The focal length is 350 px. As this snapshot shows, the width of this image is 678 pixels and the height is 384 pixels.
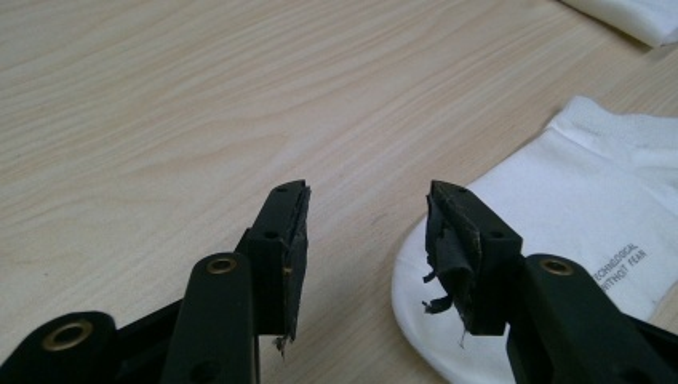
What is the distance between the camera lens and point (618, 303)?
0.137 m

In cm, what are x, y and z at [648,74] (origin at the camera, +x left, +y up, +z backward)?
(-18.9, 7.2, -21.1)

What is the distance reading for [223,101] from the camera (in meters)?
0.174

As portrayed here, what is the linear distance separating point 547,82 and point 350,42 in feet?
0.384

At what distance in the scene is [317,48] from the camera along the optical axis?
0.200 meters

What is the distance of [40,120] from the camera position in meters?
0.160

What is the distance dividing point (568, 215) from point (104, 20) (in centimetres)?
26.6

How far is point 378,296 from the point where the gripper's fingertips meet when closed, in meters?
0.037

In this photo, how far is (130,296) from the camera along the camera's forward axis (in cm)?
12.5

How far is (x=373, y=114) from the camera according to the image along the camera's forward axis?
17.7 cm

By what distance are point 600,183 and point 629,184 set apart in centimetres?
1.4

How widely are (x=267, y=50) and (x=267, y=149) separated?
0.228 ft

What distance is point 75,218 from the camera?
0.138 m

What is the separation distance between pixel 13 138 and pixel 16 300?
77mm

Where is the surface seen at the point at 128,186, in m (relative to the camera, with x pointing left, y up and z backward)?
(0.089, 0.003, -0.147)

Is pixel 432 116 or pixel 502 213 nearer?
pixel 502 213

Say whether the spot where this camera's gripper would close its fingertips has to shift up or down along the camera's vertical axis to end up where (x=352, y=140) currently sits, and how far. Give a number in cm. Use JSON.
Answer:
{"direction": "up", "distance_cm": 3.3}

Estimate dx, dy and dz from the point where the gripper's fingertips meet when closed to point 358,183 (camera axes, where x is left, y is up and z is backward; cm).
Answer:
(0.1, 1.2, -4.3)

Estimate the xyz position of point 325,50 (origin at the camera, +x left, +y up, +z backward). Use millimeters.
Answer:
(8, 82, -199)

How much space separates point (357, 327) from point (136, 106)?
0.146 metres

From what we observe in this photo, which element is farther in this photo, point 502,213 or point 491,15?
point 491,15

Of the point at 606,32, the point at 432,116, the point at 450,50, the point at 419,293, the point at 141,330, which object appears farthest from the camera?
the point at 606,32

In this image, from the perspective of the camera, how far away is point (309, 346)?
121mm

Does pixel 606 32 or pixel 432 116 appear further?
pixel 606 32

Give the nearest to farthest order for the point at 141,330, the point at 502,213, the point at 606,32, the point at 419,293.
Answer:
1. the point at 141,330
2. the point at 419,293
3. the point at 502,213
4. the point at 606,32

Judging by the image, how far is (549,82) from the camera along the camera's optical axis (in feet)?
0.659

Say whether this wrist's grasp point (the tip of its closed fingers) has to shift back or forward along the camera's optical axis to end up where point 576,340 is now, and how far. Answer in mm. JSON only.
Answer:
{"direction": "back", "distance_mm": 62}
